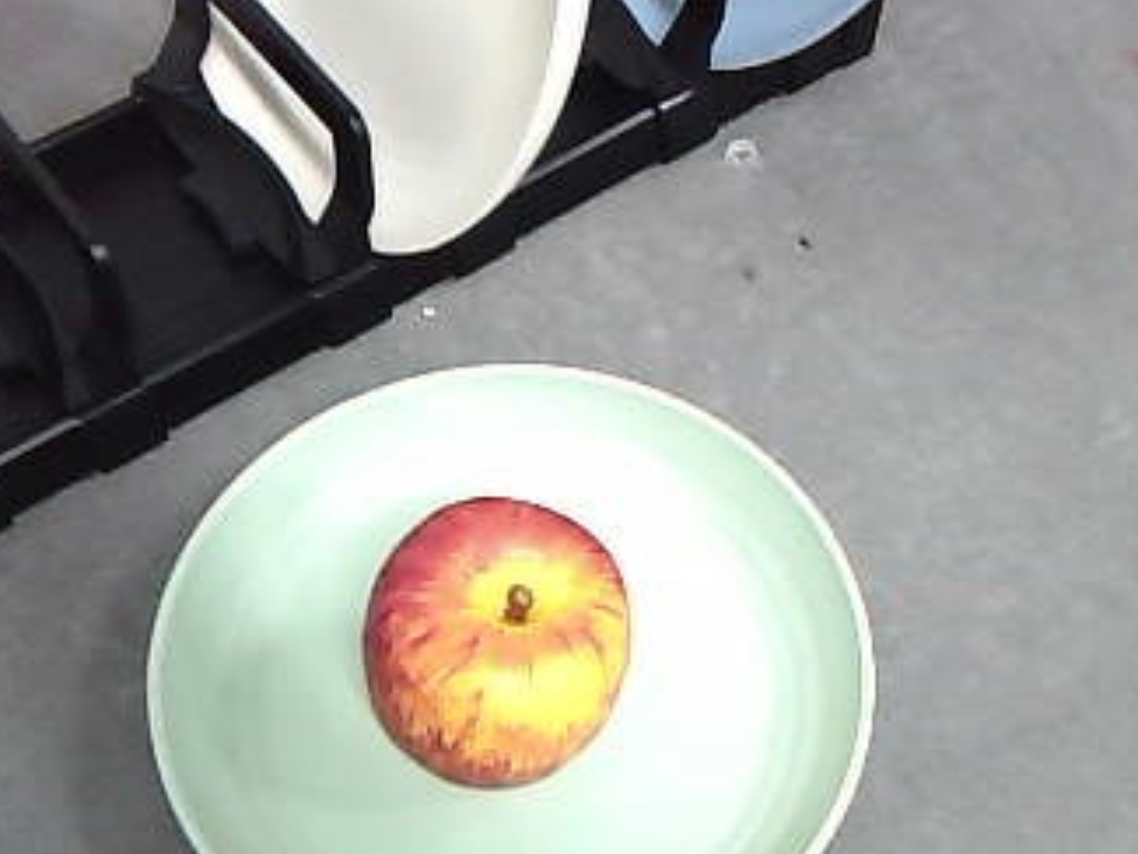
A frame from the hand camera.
* **line length the plate @ (726, 698) to the apple @ (502, 638):** 88 millimeters
* **the apple aperture needed:** 67 millimeters
